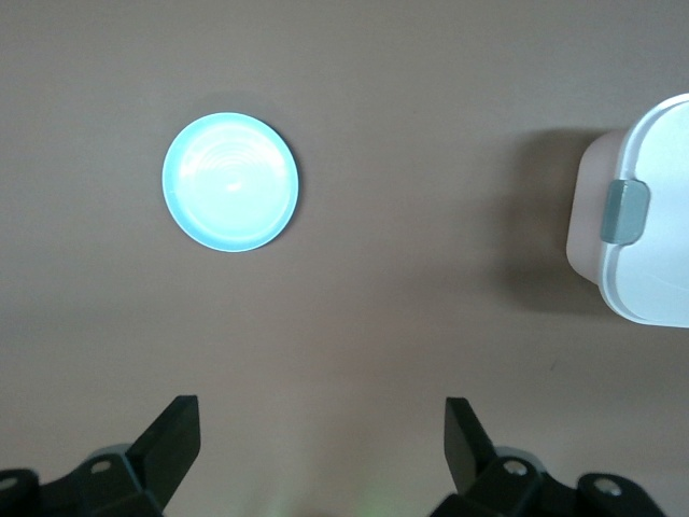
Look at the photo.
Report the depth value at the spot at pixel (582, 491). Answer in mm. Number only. 96
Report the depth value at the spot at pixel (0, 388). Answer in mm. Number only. 658
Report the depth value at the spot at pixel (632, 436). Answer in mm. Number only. 642
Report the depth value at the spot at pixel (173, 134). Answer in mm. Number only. 567
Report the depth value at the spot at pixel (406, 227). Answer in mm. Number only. 585
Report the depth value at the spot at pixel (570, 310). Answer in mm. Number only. 603
